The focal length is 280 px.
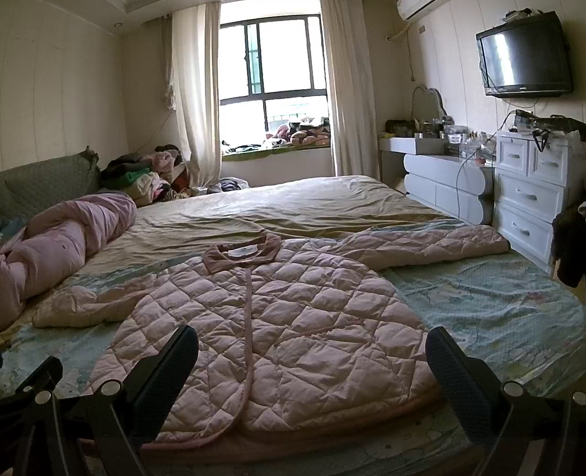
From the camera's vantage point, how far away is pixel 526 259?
53.6 centimetres

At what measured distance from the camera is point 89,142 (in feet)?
6.669

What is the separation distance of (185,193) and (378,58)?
254.5 centimetres

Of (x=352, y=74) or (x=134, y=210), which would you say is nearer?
(x=134, y=210)

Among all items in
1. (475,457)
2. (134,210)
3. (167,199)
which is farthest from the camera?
(167,199)

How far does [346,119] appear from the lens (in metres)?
2.734

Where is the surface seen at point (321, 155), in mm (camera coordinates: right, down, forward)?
(309, -912, 2995)

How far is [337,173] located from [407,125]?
0.956m

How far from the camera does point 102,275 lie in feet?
2.729

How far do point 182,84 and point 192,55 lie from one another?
0.351 metres

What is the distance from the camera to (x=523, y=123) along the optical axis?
1.095 m

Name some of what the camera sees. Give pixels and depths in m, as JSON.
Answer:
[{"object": "coat", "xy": [278, 317], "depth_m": 0.470}]

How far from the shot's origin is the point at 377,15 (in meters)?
2.412

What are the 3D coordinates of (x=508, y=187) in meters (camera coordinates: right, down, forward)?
(1.163, -0.293, 1.180)

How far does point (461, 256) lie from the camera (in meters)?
0.597

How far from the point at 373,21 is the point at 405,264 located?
128.19 inches

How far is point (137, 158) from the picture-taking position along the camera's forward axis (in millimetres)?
2102

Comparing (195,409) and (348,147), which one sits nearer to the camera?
(195,409)
